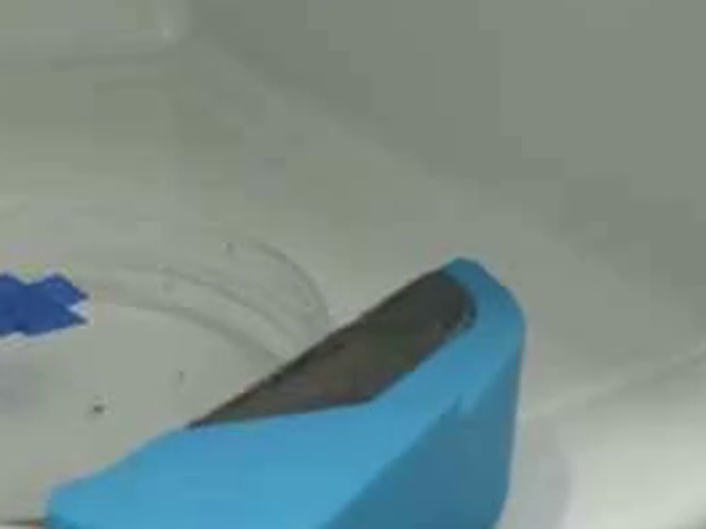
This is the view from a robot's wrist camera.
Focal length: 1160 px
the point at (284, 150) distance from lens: 0.323 meters
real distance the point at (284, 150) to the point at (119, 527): 0.251 meters
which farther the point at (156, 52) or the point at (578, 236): the point at (156, 52)
